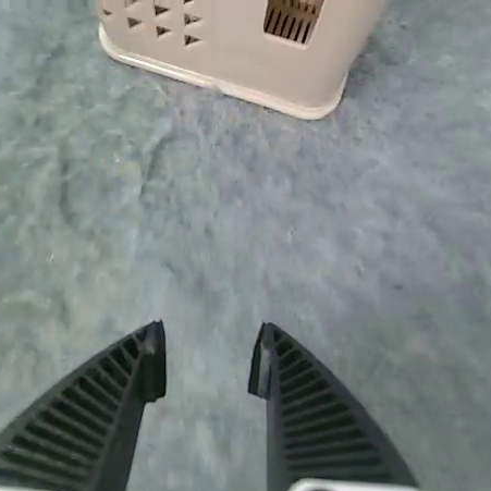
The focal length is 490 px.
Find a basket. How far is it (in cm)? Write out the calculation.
Location: (226, 54)
Opposite edges: (113, 59), (354, 59)
Size in pixels = 354 - 113 = 241 px
Physical size: about 12.9 cm
Depth = focal length * physical size / size in pixels = 490 * 12.9 / 241 = 26.2 cm
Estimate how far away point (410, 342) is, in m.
0.244
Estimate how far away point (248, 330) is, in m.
0.245
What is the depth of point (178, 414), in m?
0.237
